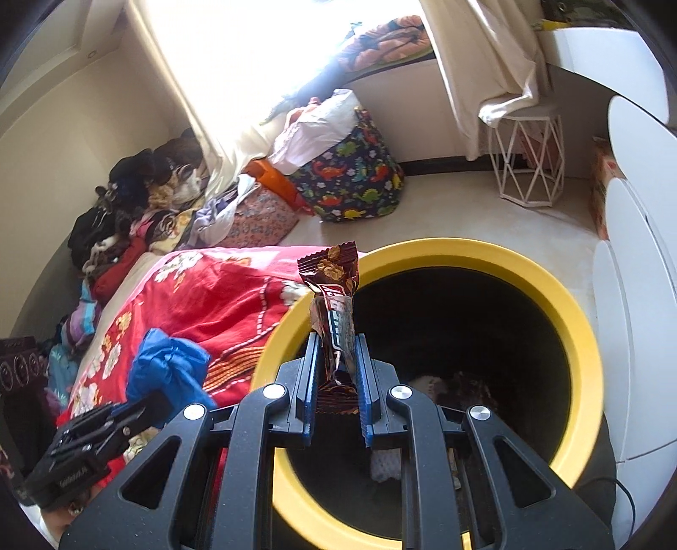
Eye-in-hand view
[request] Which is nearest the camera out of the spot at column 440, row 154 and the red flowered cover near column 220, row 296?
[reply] It looks like the red flowered cover near column 220, row 296 is nearer.
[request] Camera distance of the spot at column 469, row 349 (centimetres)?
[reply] 27.7cm or so.
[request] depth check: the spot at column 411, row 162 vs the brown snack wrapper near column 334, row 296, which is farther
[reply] I think the spot at column 411, row 162.
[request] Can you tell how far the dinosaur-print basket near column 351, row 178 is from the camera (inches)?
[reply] Its depth is about 42.9in.
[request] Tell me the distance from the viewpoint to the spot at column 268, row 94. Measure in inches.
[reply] I'd estimate 58.9in.
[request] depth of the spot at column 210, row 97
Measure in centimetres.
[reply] Roughly 127.4cm.
